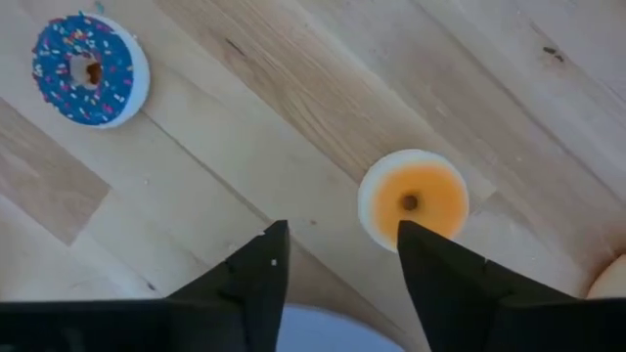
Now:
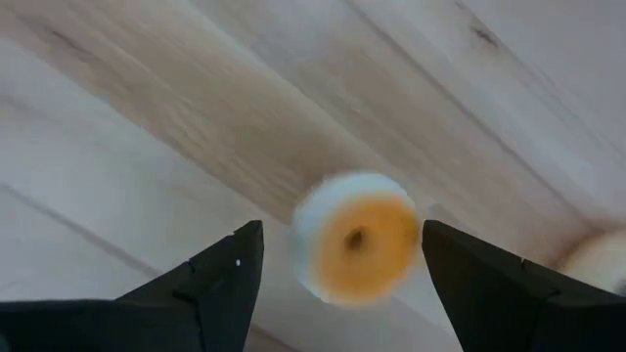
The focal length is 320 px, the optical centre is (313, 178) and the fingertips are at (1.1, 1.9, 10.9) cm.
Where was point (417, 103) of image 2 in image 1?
[490, 108]
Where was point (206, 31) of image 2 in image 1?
[332, 46]
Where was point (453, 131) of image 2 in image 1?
[520, 133]
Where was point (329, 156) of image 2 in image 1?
[409, 143]
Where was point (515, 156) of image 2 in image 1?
[577, 160]
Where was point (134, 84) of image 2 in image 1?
[276, 80]
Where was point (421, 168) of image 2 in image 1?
[487, 161]
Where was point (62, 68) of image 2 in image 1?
[230, 67]
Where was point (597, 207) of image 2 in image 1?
out of view
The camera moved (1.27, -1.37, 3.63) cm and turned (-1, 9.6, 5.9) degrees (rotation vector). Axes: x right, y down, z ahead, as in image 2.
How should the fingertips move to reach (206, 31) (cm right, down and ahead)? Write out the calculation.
In image 1: (332, 46)
Lens distortion: small
Without the rotation = (332, 46) rotated by (1, -9.6, -5.9) degrees = (264, 40)
Parallax in x = 264 - 206 = 58 px
Pixels from centre = 264 - 313 = -49 px
Depth = (focal length * move right - pixels from centre * move ahead) / parallax = (320 * 1.27 - (-49) * 3.63) / 58 = (406.4 - (-177.87)) / 58 = 584.27 / 58 = 10.1 cm
Right of the camera = (x - centre x) * depth / focal length = (206 - 313) * 10.1 / 320 = -3.4 cm
Down from the camera = (y - centre y) * depth / focal length = (31 - 178) * 10.1 / 320 = -4.6 cm
Offset = (right, down, depth) - fingertips = (-3.4, -4.6, 10.1) - (1.1, 1.9, 10.9) = (-4.5, -6.5, -0.8) cm
If I closed now, would that point be between the fingertips? no
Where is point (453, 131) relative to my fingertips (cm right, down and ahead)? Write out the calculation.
In image 1: (520, 133)
Lens distortion: small
Without the rotation = (520, 133) rotated by (1, -9.6, -5.9) degrees = (446, 115)
Parallax in y = 115 - 131 = -16 px
Pixels from centre = 115 - 178 = -63 px
Depth = (focal length * move down - pixels from centre * move ahead) / parallax = (320 * (-1.37) - (-63) * 3.63) / (-16) = (-438.4 - (-228.69)) / (-16) = -209.71 / (-16) = 13.1 cm
Right of the camera = (x - centre x) * depth / focal length = (453 - 313) * 13.1 / 320 = 5.7 cm
Down from the camera = (y - centre y) * depth / focal length = (131 - 178) * 13.1 / 320 = -1.9 cm
Offset = (right, down, depth) - fingertips = (5.7, -1.9, 13.1) - (1.1, 1.9, 10.9) = (4.6, -3.8, 2.2) cm
If I closed now, would that point be between the fingertips? no
